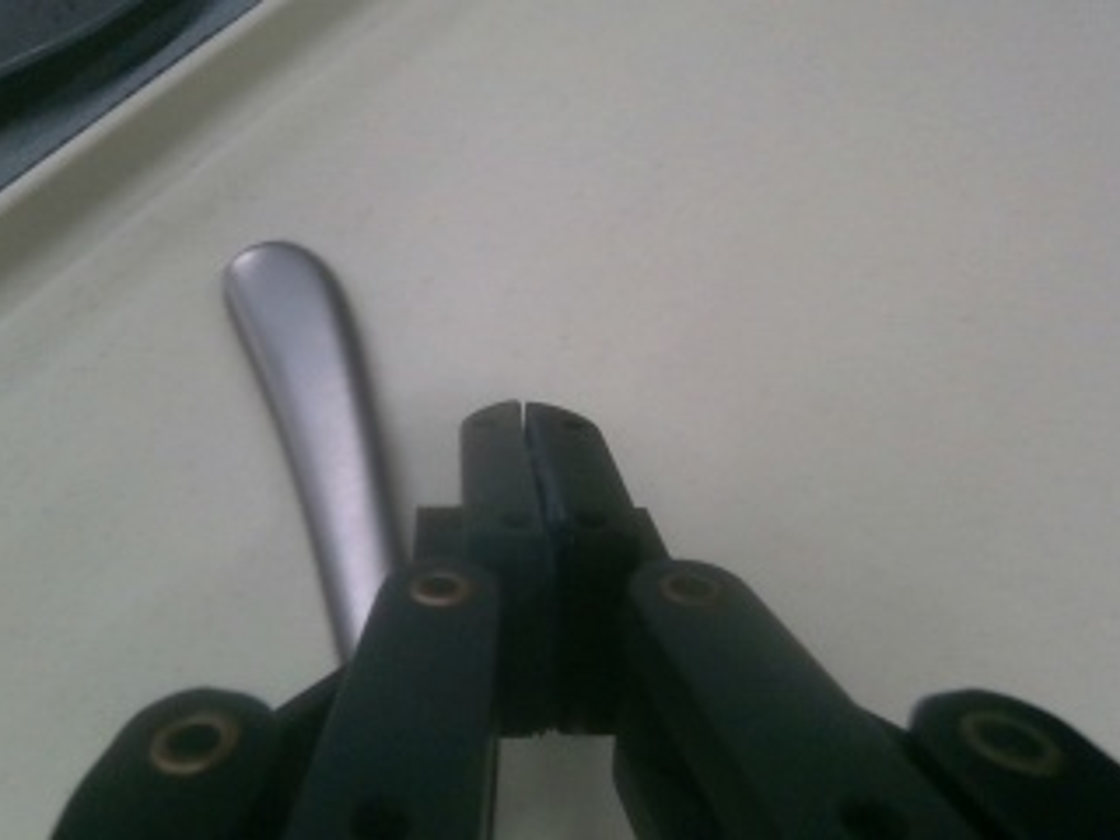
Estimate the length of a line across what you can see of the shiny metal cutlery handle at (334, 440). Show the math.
Physical size ≈ 1.4 cm
Opposite edges: (288, 456), (374, 428)
Size in the image = √((374 - 288)² + (456 - 428)²) = 90 px
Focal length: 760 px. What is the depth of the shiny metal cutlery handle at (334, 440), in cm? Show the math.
Depth = focal length · physical size / size in the image = 760 · 1.4 / 90 = 11.8 cm
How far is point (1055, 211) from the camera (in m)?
0.148
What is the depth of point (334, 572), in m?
0.112
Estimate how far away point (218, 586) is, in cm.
11.2
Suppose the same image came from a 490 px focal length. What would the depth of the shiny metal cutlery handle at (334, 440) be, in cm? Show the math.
Depth = focal length · physical size / size in the image = 490 · 1.4 / 90 = 7.6 cm
